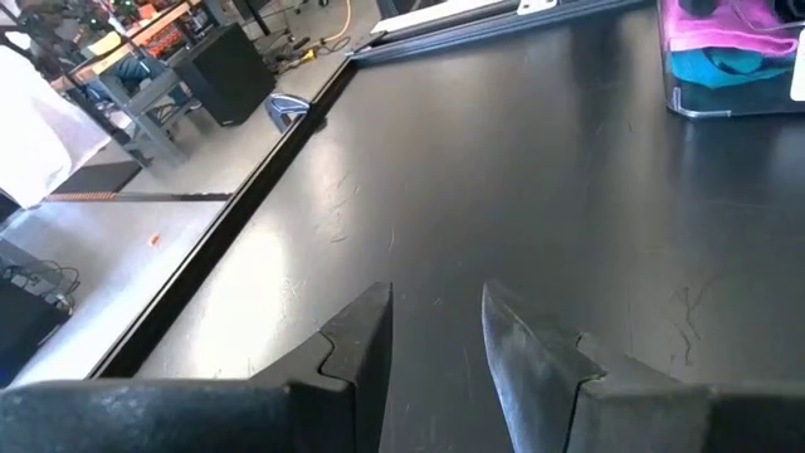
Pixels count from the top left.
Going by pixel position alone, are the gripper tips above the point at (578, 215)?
No.
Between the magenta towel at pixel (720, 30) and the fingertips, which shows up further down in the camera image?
In the camera image, the fingertips appear further down.
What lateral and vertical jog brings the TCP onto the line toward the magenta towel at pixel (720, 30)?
Move 205 millimetres right and 90 millimetres up to align with the magenta towel at pixel (720, 30).
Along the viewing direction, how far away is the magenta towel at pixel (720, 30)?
Roughly 276 millimetres from the viewpoint.
